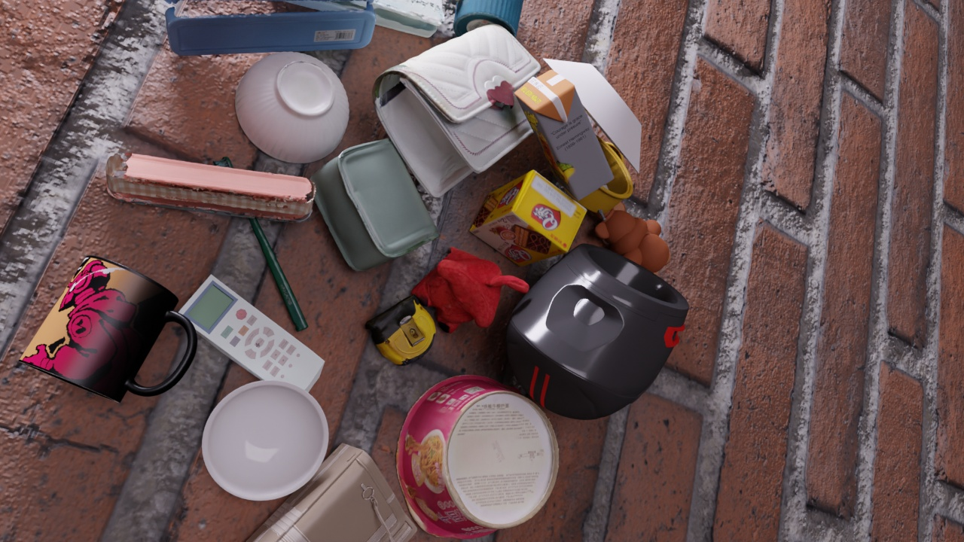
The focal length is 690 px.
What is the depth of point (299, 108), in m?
0.683
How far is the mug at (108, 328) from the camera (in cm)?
58.4
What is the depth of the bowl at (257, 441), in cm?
64.7
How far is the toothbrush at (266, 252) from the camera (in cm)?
69.1
